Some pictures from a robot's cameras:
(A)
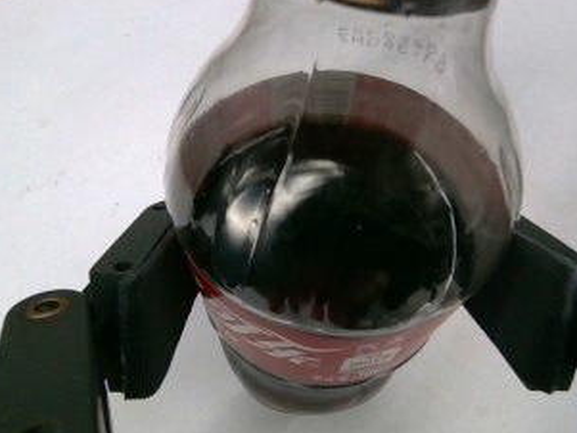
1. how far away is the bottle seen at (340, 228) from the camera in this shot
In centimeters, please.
About 6.7 centimeters
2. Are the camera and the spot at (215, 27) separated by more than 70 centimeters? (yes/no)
No
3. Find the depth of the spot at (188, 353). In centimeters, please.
About 18.3 centimeters
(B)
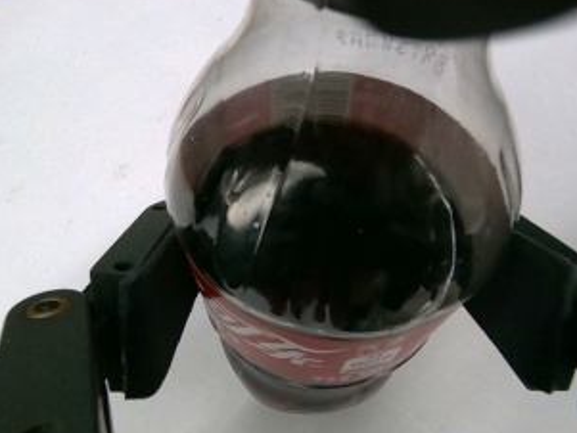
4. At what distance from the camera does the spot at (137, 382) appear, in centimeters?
About 7.8 centimeters
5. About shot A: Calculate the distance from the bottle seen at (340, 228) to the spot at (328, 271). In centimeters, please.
About 0.7 centimeters
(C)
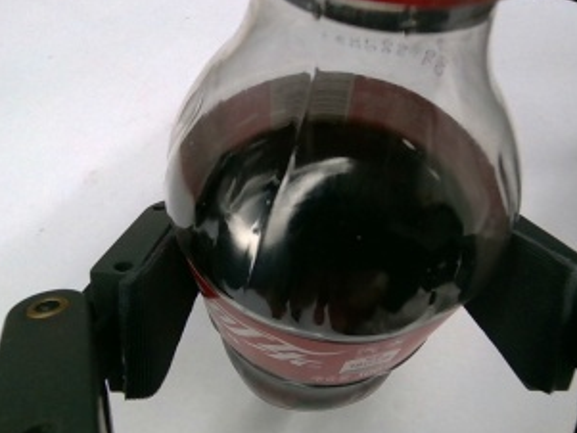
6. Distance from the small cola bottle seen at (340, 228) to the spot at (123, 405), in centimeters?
About 15.9 centimeters
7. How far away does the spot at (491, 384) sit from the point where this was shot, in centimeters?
About 19.0 centimeters
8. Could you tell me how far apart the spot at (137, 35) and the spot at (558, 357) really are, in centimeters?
About 33.0 centimeters
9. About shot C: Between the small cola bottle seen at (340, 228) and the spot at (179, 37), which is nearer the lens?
The small cola bottle seen at (340, 228)
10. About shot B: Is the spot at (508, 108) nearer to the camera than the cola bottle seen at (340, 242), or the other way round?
The cola bottle seen at (340, 242)
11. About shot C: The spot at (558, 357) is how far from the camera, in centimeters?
About 7.7 centimeters
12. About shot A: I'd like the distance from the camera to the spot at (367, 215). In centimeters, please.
About 6.7 centimeters
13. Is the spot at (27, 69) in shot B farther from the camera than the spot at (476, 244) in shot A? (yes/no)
Yes
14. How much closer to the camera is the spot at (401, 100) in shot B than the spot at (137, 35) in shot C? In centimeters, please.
24.6 centimeters
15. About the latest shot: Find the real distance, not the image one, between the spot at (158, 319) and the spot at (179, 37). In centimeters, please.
About 28.6 centimeters
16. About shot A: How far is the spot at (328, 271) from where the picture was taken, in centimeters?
About 6.8 centimeters
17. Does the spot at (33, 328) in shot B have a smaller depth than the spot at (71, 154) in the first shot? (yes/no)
Yes
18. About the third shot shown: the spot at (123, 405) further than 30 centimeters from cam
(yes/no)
No
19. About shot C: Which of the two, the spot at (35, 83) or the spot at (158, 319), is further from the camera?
The spot at (35, 83)
